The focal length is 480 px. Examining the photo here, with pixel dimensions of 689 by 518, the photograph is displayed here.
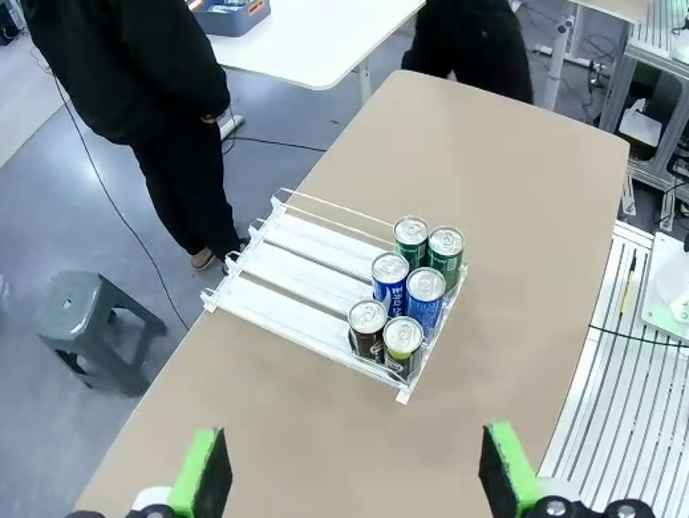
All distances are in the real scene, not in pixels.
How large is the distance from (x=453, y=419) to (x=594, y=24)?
3.36m

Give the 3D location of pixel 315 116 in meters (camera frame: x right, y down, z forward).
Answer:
(-0.155, -0.751, 2.437)

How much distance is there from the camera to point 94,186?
234.8 cm

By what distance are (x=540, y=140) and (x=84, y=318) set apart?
1.41m

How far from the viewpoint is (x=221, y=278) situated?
6.334 ft

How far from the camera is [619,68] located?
1.55m

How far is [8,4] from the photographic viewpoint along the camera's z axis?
398.2cm

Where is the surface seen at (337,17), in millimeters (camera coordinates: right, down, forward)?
(-24, -741, 1342)

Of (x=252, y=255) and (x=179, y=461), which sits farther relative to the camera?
(x=252, y=255)

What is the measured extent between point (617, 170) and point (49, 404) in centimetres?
212.3

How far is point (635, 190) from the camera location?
194.8cm

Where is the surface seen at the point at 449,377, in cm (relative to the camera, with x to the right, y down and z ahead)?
(15.7, 17.8, 69.0)

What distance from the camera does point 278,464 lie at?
64.2 centimetres

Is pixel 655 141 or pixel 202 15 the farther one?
pixel 655 141

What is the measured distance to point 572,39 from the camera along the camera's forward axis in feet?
8.27

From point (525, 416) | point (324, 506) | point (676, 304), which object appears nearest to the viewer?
point (324, 506)

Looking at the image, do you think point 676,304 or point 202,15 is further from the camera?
point 202,15

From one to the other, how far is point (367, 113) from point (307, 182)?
239 mm

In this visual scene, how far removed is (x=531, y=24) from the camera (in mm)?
2853

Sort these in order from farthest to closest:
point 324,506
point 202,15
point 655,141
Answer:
point 655,141 > point 202,15 > point 324,506

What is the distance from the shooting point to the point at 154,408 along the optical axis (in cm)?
70.5

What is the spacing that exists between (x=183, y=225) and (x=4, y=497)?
1380 mm

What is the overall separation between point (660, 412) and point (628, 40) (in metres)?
1.39
